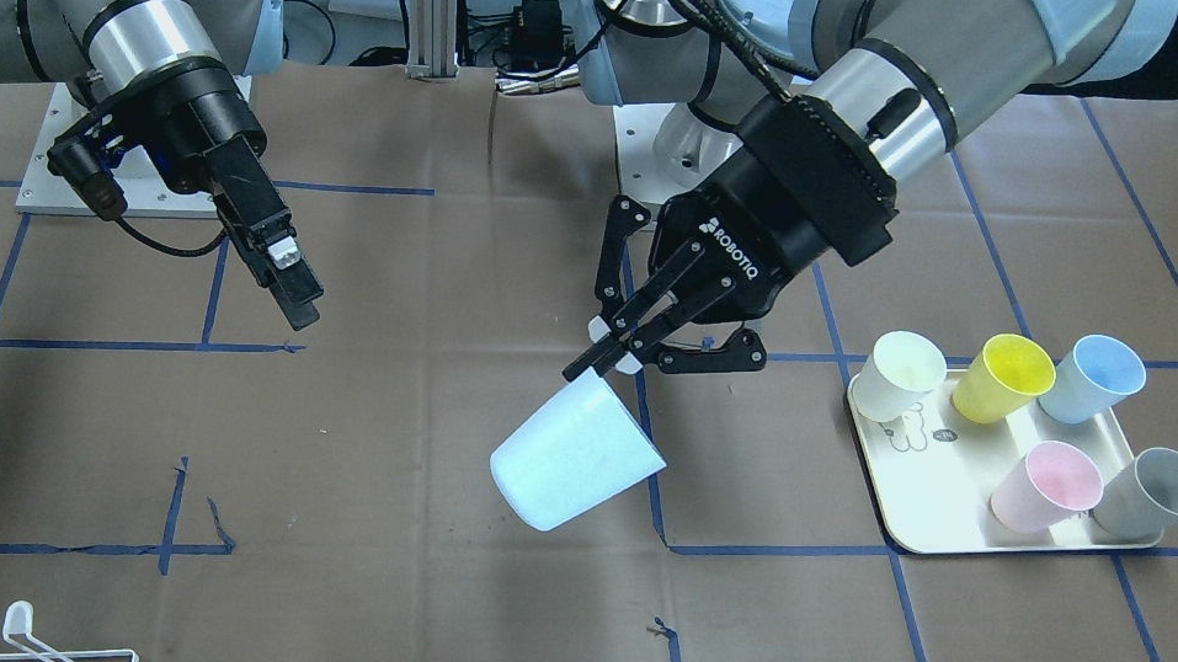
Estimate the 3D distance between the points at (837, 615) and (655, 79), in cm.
60.1
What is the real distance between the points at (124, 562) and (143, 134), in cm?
44.0
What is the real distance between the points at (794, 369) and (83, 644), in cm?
79.5
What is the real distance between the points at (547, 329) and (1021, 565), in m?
0.552
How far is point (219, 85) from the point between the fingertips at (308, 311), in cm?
15.4
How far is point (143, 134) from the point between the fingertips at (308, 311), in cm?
15.5
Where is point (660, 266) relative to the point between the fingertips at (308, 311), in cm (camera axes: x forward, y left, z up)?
-11.6, -21.9, 1.0
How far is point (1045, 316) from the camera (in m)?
1.040
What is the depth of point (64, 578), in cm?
82.1
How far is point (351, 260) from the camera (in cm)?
102.9
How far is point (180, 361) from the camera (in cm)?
94.7
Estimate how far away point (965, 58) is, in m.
0.419
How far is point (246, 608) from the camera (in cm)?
81.5
